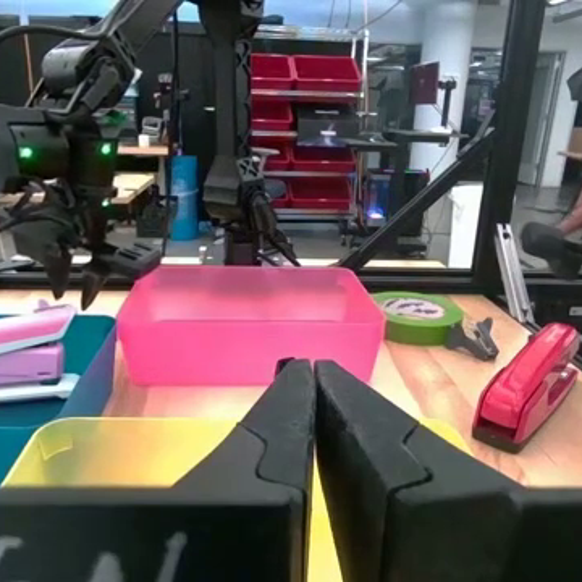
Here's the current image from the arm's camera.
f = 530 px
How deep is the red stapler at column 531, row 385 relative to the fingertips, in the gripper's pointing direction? 27.4 centimetres
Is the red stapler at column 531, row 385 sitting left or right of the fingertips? Right
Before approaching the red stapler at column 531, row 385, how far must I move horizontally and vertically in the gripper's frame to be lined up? Right by 20.1 centimetres / down by 15.5 centimetres
